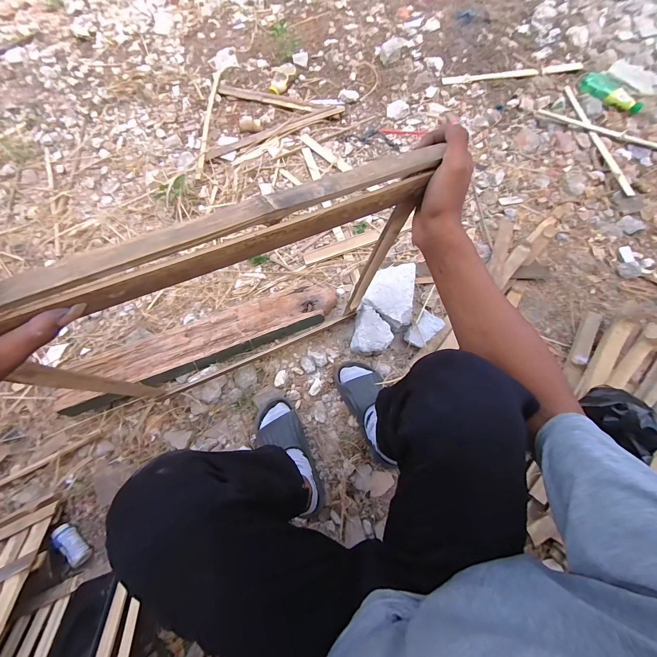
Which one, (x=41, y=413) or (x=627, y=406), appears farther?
(x=41, y=413)

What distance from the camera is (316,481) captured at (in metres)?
0.67

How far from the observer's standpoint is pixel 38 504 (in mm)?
671

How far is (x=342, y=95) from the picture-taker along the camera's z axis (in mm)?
1061

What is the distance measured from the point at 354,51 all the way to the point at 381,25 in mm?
203

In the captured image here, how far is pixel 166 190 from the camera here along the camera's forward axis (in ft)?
3.13

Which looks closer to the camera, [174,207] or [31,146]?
[174,207]

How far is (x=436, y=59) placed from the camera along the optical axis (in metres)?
1.09

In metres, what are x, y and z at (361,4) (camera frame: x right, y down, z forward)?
(0.132, -1.315, 1.218)

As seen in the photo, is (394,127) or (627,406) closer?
(627,406)

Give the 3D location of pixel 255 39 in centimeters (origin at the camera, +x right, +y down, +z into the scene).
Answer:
(-28.6, -113.3, 117.8)

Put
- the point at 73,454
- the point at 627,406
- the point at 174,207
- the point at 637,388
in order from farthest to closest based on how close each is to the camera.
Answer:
the point at 174,207 > the point at 73,454 > the point at 637,388 > the point at 627,406

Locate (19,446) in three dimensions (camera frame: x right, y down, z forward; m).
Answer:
(-0.762, 0.291, 0.740)

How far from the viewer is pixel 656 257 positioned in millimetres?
879

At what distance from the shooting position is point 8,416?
0.76m

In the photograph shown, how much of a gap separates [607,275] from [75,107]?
1.87 meters

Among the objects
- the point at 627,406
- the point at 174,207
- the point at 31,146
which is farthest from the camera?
the point at 31,146

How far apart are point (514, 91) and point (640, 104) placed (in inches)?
16.25

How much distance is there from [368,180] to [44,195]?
1.25 metres

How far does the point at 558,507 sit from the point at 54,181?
1.52 metres

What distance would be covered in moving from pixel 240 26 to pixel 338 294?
47.77 inches

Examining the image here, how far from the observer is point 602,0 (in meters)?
1.19

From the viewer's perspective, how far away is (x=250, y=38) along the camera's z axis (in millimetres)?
1179
